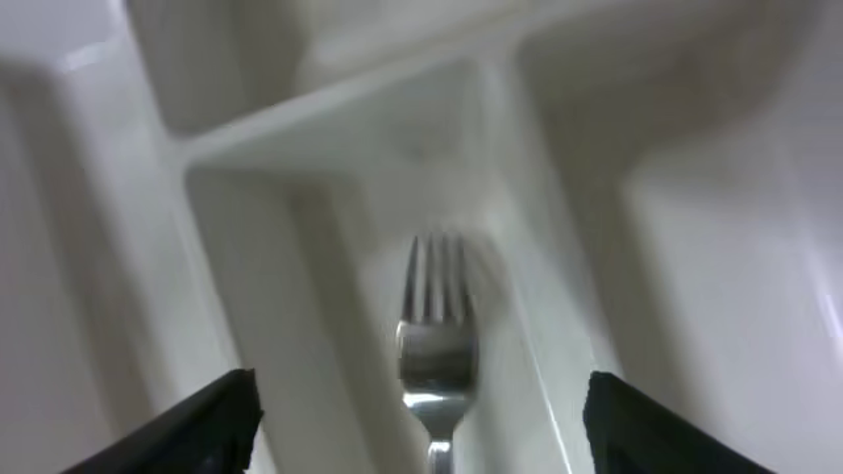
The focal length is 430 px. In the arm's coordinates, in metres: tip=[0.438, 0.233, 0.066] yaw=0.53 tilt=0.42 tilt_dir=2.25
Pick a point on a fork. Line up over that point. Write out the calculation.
Fork: at (435, 345)
Spot straight below the gripper: (427, 335)
Gap right in the image ≈ 0.002 m
Gap up in the image ≈ -0.004 m
Image right, in the arm's axes = (cos(yaw), sin(yaw)) = (cos(0.53), sin(0.53)) = (0.863, 0.506)
Image up, in the arm's axes = (-sin(yaw), cos(yaw)) = (-0.506, 0.863)
Move = gap right × image right + gap up × image up = 0.002 × (0.863, 0.506) + (-0.004) × (-0.506, 0.863) = (0.004, -0.002) m
Goal = tip + move = (0.438, 0.233) + (0.004, -0.002) = (0.442, 0.231) m
Distance to move = √(0.004² + (-0.002)²) = 0.004 m
Lined up to begin with (within 0.02 m)? 0.004 < 0.02, so yes
